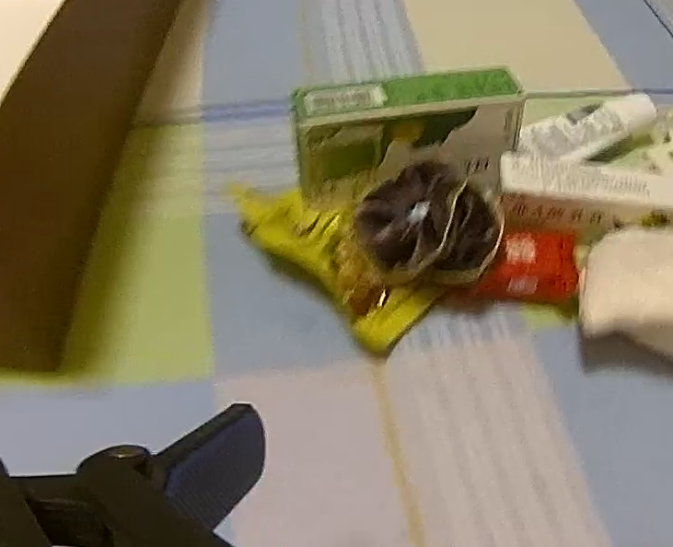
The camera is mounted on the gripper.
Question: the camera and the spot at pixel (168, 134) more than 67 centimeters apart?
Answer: no

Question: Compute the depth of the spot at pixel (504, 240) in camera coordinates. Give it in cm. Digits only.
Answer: 30.6

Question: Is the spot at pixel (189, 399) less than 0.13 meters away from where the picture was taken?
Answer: no

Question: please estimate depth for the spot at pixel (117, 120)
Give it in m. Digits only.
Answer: 0.349

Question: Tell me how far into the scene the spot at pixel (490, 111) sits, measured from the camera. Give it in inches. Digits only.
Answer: 12.3

